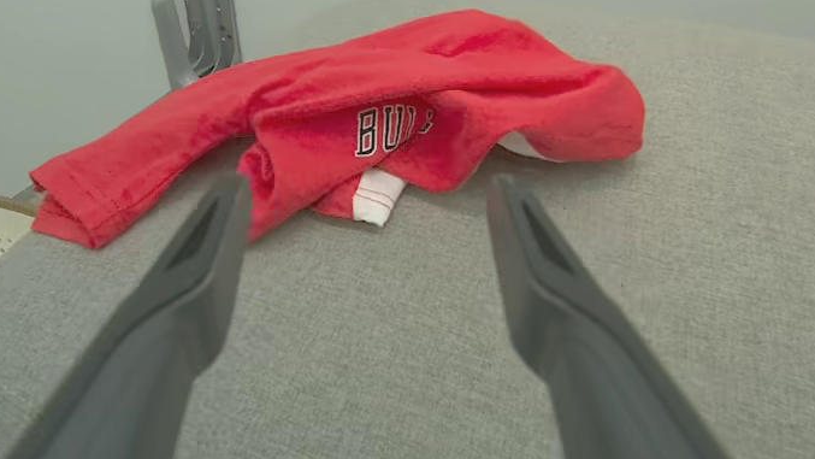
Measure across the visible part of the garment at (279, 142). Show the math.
Physical size ≈ 29.6 cm
Edge pixels: (47, 194), (617, 67)
Apparent size = √((617 - 47)² + (194 - 67)²) = 584 px
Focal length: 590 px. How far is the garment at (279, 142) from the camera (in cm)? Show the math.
Distance = focal length · physical size / apparent size = 590 · 29.6 / 584 = 29.9 cm
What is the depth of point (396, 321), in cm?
24.2
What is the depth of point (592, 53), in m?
0.419
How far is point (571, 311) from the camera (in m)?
0.080
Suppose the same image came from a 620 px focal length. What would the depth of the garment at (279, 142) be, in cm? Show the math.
Distance = focal length · physical size / apparent size = 620 · 29.6 / 584 = 31.4 cm
